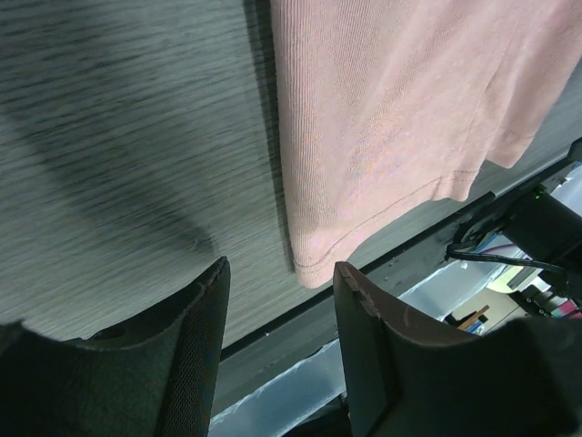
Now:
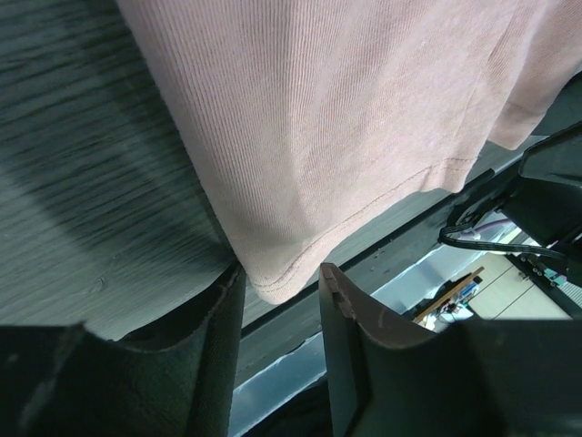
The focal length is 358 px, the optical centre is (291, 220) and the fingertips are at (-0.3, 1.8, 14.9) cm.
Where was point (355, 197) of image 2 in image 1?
[382, 196]
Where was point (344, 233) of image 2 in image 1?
[370, 230]
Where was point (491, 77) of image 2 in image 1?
[487, 105]
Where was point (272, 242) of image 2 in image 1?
[320, 223]
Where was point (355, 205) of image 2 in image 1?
[381, 203]
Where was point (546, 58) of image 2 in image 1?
[530, 92]
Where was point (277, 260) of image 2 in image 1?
[318, 243]
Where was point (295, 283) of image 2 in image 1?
[328, 269]
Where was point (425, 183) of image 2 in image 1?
[436, 192]
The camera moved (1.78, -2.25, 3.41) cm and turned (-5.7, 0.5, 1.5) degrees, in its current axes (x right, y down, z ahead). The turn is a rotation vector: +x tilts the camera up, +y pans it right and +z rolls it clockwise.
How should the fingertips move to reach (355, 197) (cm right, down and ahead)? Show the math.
Match in image 1: (382, 196)
Lens distortion: small
Without the rotation = (382, 196) rotated by (5.7, -0.5, -1.5) degrees = (379, 158)
Shift in y = 158 - 197 = -39 px
Pixels from centre = 158 - 220 = -62 px
Depth = (focal length * move down - pixels from centre * move ahead) / shift = (358 * (-2.25) - (-62) * 3.41) / (-39) = (-805.5 - (-211.42)) / (-39) = -594.08 / (-39) = 15.2 cm
Right of the camera = (x - centre x) * depth / focal length = (355 - 291) * 15.2 / 358 = 2.7 cm
Down from the camera = (y - centre y) * depth / focal length = (197 - 220) * 15.2 / 358 = -1.0 cm
From the fingertips = (right, down, depth) - fingertips = (2.7, -1.0, 15.2) - (-0.3, 1.8, 14.9) = (3.0, -2.8, 0.3) cm
Between the fingers? no
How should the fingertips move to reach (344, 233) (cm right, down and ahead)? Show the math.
Match in image 1: (370, 230)
Lens distortion: small
Without the rotation = (370, 230) rotated by (5.7, -0.5, -1.5) degrees = (367, 192)
Shift in y = 192 - 233 = -41 px
Pixels from centre = 192 - 220 = -28 px
Depth = (focal length * move down - pixels from centre * move ahead) / shift = (358 * (-2.25) - (-28) * 3.41) / (-41) = (-805.5 - (-95.48)) / (-41) = -710.02 / (-41) = 17.3 cm
Right of the camera = (x - centre x) * depth / focal length = (344 - 291) * 17.3 / 358 = 2.6 cm
Down from the camera = (y - centre y) * depth / focal length = (233 - 220) * 17.3 / 358 = 0.6 cm
From the fingertips = (right, down, depth) - fingertips = (2.6, 0.6, 17.3) - (-0.3, 1.8, 14.9) = (2.9, -1.2, 2.4) cm
Between the fingers? no
